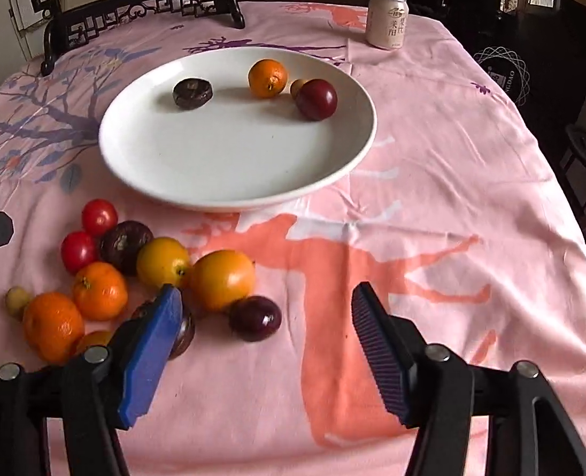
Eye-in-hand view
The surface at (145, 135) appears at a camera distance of 28.3 centimetres.
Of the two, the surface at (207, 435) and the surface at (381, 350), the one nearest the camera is the surface at (381, 350).
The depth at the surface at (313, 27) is 49.0 centimetres.
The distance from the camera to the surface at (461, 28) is 198.2 centimetres.
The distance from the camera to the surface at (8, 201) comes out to 23.7 centimetres.
